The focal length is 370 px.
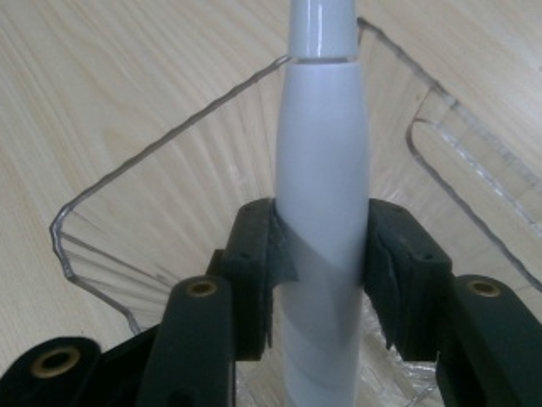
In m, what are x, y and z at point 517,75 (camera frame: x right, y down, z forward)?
(0.154, -0.080, 0.222)

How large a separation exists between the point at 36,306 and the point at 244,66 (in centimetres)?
17.6

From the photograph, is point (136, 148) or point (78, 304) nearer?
point (78, 304)

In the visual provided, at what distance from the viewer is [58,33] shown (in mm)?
252

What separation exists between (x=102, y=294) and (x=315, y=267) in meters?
0.138

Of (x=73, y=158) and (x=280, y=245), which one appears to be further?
(x=73, y=158)

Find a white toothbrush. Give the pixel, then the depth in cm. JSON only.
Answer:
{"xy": [322, 128], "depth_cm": 8.1}

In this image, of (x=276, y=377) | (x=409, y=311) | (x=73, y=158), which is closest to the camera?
(x=409, y=311)

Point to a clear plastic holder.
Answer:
(139, 160)

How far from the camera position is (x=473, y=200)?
0.634 feet

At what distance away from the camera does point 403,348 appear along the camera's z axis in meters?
0.074

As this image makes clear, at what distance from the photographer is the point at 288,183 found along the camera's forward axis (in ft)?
0.286

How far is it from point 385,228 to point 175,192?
0.469 feet

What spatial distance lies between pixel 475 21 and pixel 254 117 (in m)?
0.164

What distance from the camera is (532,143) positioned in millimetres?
204

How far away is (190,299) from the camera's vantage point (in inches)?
2.60

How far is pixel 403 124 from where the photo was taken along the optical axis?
0.212 meters

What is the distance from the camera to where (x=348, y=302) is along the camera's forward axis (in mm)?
93

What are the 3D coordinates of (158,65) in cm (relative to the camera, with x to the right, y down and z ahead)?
(-7.2, -8.8, 23.7)
